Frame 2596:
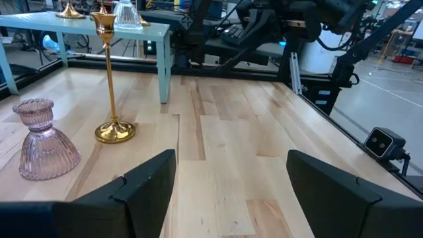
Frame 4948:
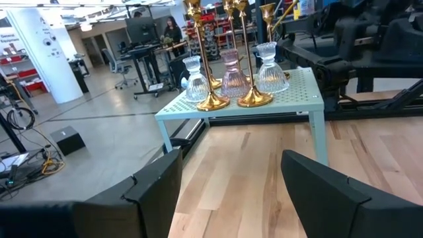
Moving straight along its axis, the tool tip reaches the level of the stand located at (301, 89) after 31 cm.
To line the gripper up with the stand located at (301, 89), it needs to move 16 cm right.
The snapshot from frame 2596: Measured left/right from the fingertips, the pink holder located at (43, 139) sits 23 cm left.
